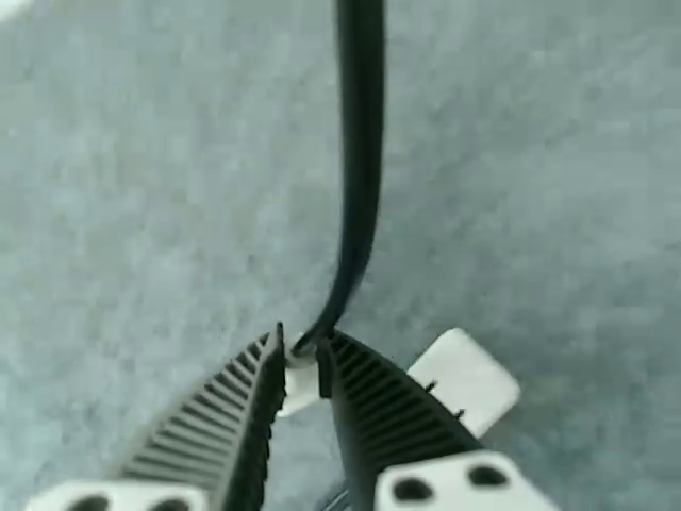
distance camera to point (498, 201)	7 in
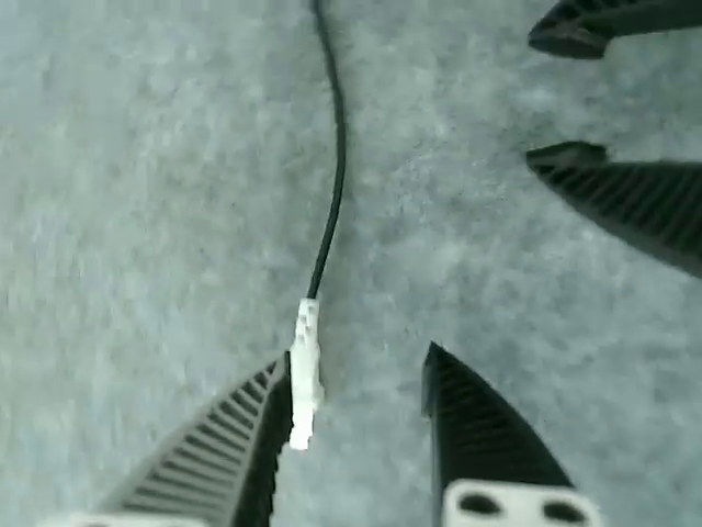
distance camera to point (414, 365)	7 in
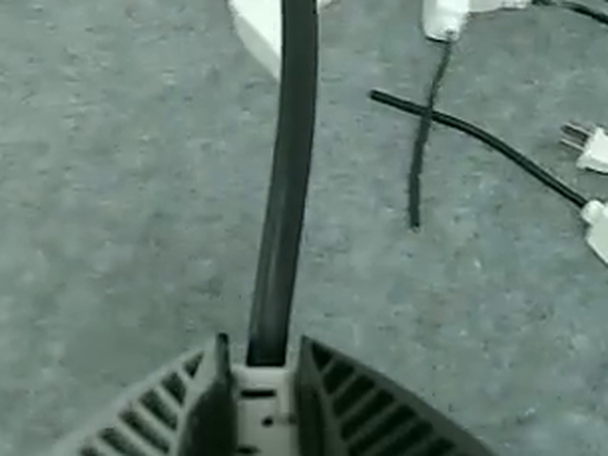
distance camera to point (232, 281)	15 in
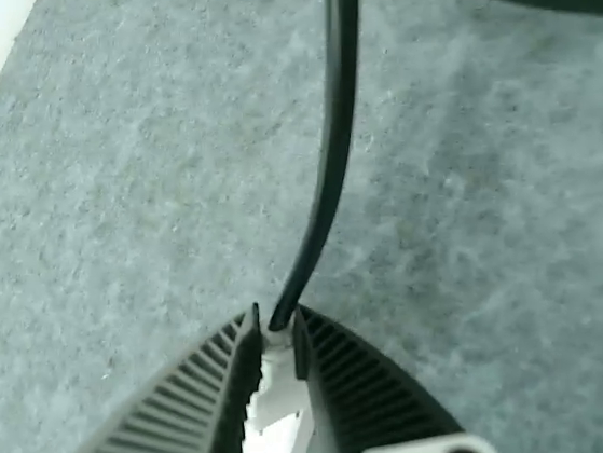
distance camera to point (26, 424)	9 in
